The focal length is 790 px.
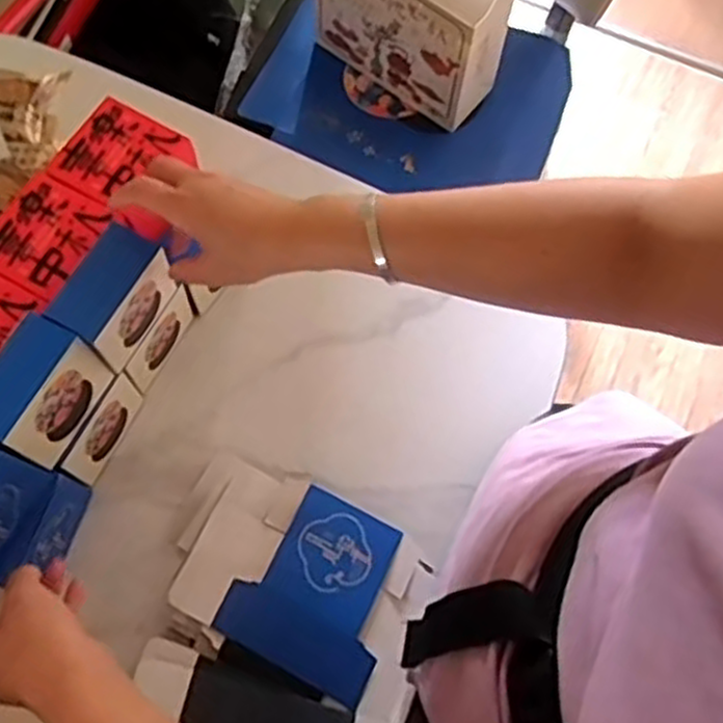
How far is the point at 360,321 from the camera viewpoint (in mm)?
747

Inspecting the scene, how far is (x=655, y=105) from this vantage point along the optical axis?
1684mm

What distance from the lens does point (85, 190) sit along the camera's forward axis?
0.606 meters

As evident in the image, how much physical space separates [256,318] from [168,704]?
31.4 centimetres

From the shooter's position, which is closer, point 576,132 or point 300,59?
point 300,59

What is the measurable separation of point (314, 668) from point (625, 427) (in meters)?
0.294

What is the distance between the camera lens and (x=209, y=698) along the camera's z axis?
2.019 ft

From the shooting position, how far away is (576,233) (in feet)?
1.433

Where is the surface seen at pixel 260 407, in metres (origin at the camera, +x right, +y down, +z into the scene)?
(-0.095, 0.038, 0.740)

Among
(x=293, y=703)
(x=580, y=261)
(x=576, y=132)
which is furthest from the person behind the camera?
(x=576, y=132)

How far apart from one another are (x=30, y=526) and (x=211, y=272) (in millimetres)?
238

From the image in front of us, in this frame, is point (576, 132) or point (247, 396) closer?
point (247, 396)

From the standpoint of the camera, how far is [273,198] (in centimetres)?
51.8

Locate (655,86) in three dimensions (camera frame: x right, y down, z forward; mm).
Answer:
(632, -597, 1673)

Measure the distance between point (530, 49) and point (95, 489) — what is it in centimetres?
85.1

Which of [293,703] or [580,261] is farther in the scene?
[293,703]

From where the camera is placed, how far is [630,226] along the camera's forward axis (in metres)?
0.418

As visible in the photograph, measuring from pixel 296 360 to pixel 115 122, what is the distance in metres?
0.269

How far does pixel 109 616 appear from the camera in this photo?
666 mm

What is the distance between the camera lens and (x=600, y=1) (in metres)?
1.136

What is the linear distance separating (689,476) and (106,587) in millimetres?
506

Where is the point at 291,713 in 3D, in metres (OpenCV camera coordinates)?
(-0.053, 0.251, 0.625)

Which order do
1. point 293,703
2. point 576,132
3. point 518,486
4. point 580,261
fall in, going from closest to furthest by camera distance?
point 580,261, point 518,486, point 293,703, point 576,132
